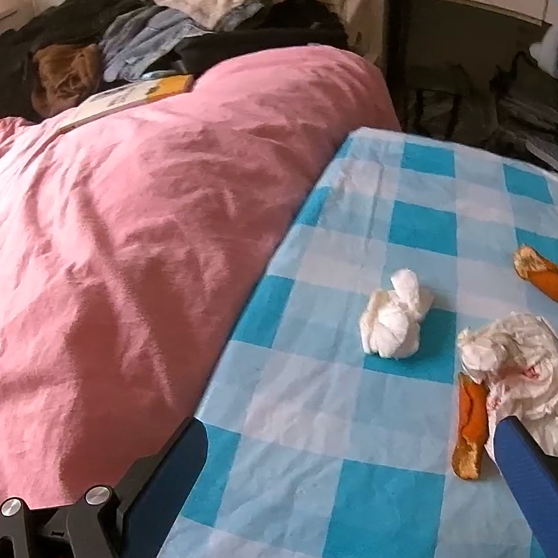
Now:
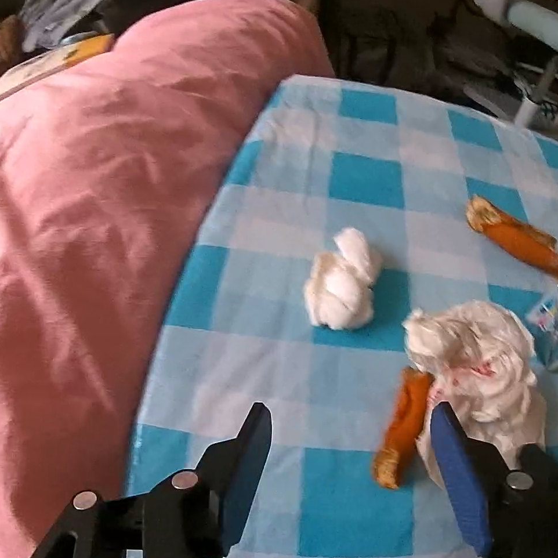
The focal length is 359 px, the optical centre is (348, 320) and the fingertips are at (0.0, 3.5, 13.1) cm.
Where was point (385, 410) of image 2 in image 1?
[424, 431]
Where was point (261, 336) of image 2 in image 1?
[317, 357]
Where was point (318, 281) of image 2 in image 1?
[373, 314]
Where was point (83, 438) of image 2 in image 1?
[142, 424]
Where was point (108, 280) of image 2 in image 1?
[184, 295]
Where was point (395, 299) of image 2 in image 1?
[441, 335]
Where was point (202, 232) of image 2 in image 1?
[271, 264]
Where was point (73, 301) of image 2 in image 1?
[150, 308]
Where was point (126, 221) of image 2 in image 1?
[204, 246]
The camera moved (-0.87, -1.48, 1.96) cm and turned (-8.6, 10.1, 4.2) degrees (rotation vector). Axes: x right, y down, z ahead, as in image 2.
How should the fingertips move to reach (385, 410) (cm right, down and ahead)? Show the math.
Same point in image 1: (424, 431)
Lens distortion: too large to triangulate
Estimated depth ≈ 17.9 cm
Right of the camera = (x - centre x) × depth / focal length = (385 - 348) × 17.9 / 359 = 1.8 cm
Down from the camera = (y - centre y) × depth / focal length = (410 - 320) × 17.9 / 359 = 4.5 cm
From the fingertips = (right, down, depth) - fingertips = (1.8, 4.5, 17.9) - (0.0, 3.5, 13.1) = (1.8, 1.0, 4.8) cm
Between the fingers? no
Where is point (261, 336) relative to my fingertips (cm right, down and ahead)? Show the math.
Same point in image 1: (317, 357)
Lens distortion: small
Corrected for the turn = (317, 357) rotated by (8.6, -10.1, -4.2) degrees = (253, 308)
Disparity in y = 308 - 336 = -28 px
Pixels from centre = 308 - 320 = -12 px
Depth = (focal length × move down - pixels from centre × move ahead) / disparity = (359 × (-1.48) - (-12) × 1.96) / (-28) = (-531.32 - (-23.52)) / (-28) = -507.8 / (-28) = 18.1 cm
Right of the camera = (x - centre x) × depth / focal length = (261 - 348) × 18.1 / 359 = -4.4 cm
Down from the camera = (y - centre y) × depth / focal length = (336 - 320) × 18.1 / 359 = 0.8 cm
From the fingertips = (right, down, depth) - fingertips = (-4.4, 0.8, 18.1) - (0.0, 3.5, 13.1) = (-4.4, -2.7, 5.0) cm
Between the fingers? no
